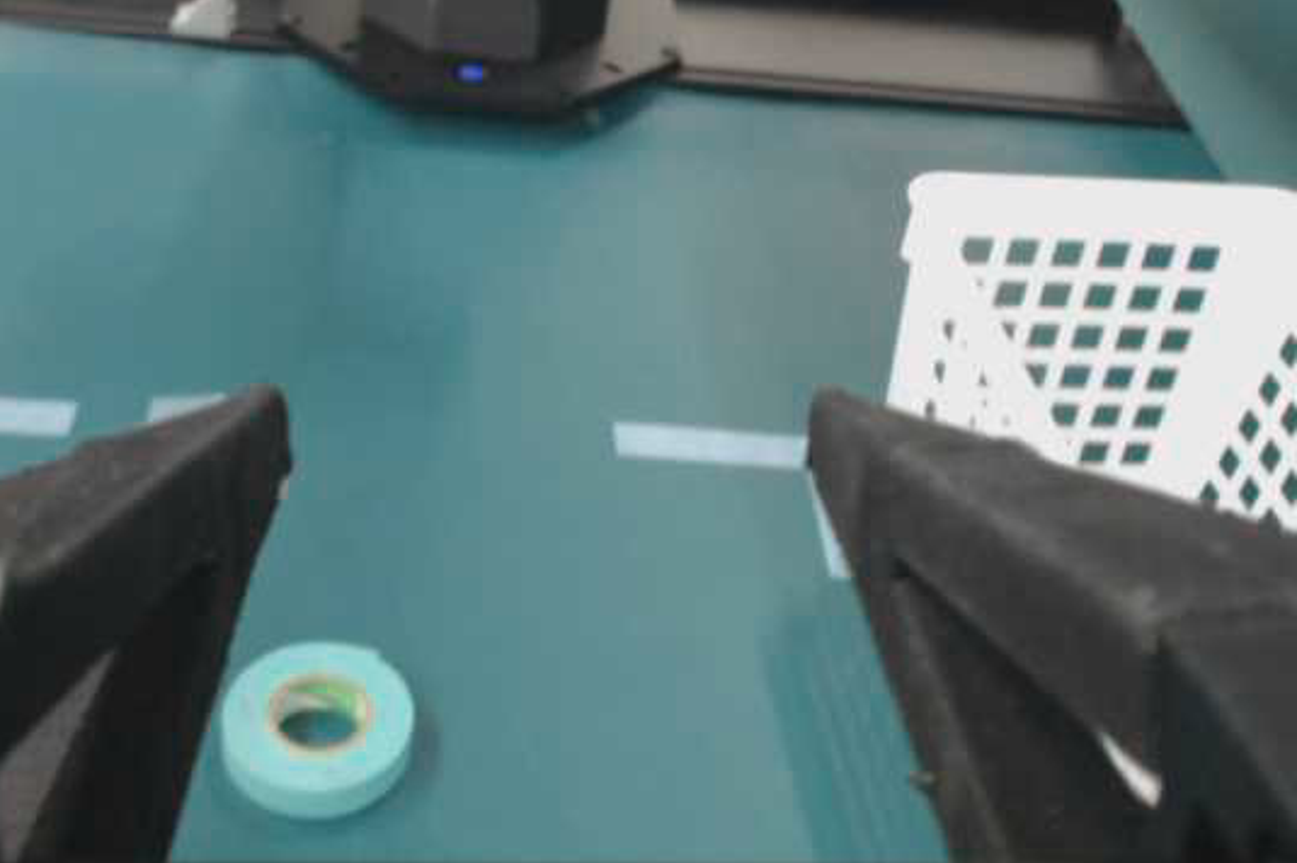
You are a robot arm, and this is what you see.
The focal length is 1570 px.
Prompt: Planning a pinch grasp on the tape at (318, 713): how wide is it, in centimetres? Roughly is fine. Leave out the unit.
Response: 5

